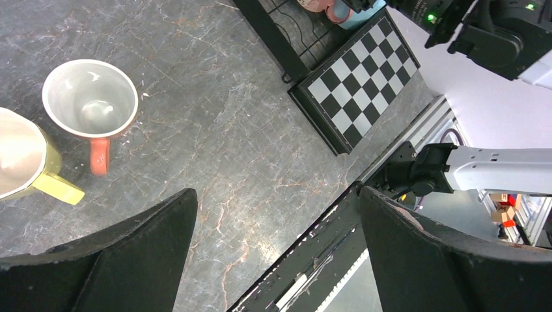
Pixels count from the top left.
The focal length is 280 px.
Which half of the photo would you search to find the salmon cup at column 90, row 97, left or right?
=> left
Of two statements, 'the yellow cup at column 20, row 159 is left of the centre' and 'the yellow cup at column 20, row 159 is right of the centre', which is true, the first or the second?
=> the first
